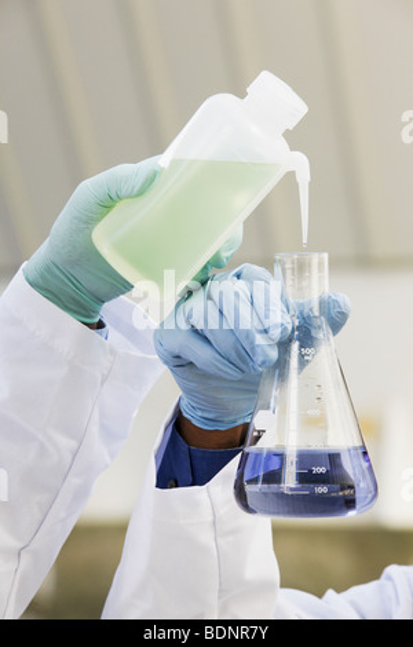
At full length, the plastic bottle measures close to 16.2cm.
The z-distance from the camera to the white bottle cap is 71.7cm.
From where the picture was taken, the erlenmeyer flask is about 74.6cm away.
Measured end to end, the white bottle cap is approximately 3.9cm.
